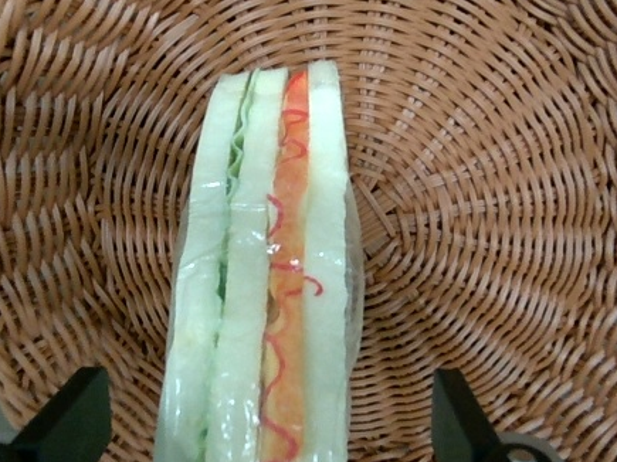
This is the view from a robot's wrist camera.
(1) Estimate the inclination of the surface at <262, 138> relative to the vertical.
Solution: 46 degrees
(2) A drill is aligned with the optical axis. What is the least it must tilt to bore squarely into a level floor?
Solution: 15 degrees
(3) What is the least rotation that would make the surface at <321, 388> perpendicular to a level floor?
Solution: 49 degrees
